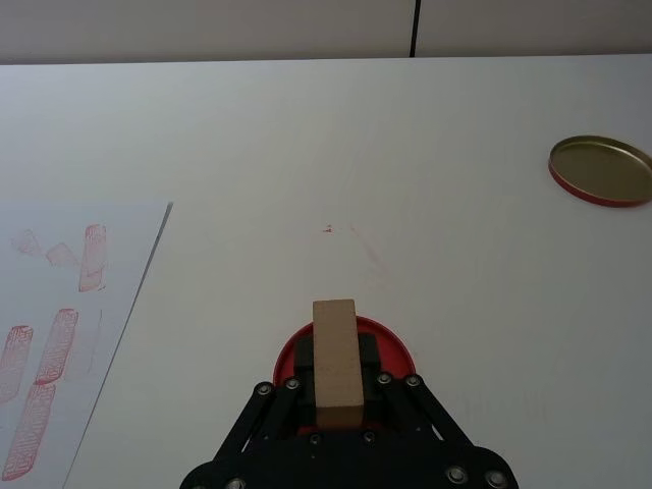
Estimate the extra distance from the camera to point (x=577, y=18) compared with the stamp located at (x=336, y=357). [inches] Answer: 7.0
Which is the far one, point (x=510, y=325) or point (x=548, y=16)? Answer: point (x=548, y=16)
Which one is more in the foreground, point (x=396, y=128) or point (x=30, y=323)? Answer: point (x=30, y=323)
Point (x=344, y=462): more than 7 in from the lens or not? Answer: no
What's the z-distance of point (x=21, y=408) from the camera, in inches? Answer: 7.5
